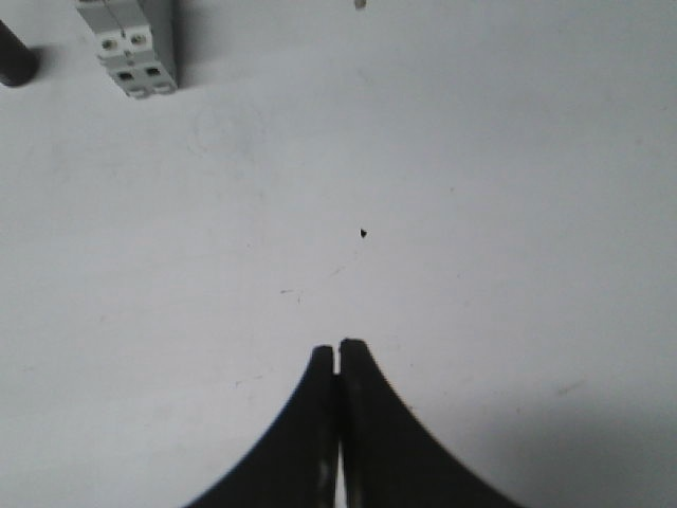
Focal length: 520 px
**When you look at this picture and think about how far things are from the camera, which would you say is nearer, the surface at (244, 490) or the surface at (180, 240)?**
The surface at (244, 490).

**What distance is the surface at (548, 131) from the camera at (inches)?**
12.9 in.

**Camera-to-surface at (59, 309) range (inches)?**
12.3 in.

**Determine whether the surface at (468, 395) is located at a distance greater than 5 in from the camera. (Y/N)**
Y.

